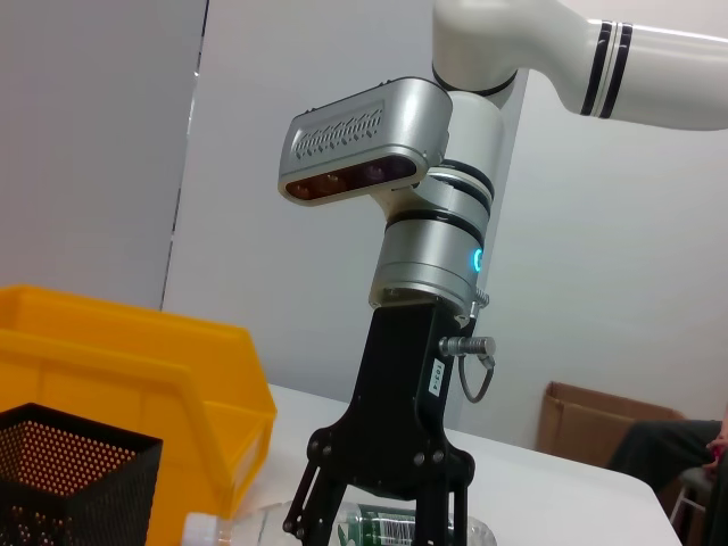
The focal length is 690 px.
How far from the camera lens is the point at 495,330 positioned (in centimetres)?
232.9

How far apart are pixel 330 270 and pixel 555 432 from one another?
64.13 inches

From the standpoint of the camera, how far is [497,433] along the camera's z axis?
2406 millimetres

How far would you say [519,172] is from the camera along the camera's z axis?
2.234m

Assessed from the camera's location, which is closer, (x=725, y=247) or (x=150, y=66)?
(x=150, y=66)

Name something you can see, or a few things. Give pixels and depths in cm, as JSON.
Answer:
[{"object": "cardboard box", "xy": [597, 420], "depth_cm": 221.8}]

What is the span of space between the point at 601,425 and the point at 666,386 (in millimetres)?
273

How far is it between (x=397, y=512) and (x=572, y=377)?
2046 millimetres

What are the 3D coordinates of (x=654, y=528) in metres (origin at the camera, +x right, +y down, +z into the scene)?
(0.260, 0.220, 0.611)

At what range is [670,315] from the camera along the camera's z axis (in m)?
2.252

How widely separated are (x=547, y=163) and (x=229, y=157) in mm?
1572

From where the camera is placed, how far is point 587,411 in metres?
2.224

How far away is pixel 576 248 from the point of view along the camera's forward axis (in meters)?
2.247

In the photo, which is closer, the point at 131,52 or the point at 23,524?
the point at 23,524

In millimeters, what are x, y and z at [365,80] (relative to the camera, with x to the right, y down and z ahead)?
(11, -240, 849)

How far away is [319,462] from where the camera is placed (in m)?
0.369

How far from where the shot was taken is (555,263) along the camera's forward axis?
226.1 centimetres
